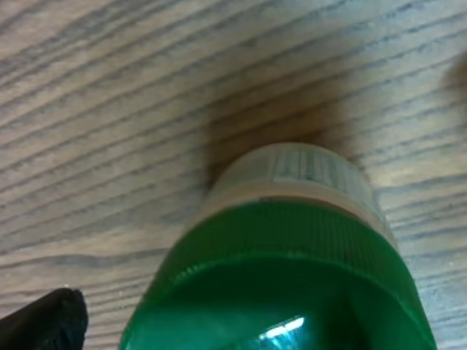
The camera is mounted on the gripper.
Query: wrist cam: the green-lidded jar above or below the jaws' center line, how far
Tell me briefly.
Result: Estimate: 1.4cm up.
Query: For this image, determine the depth of the green-lidded jar. Tell me briefly.
Result: It's roughly 7.7cm from the lens.
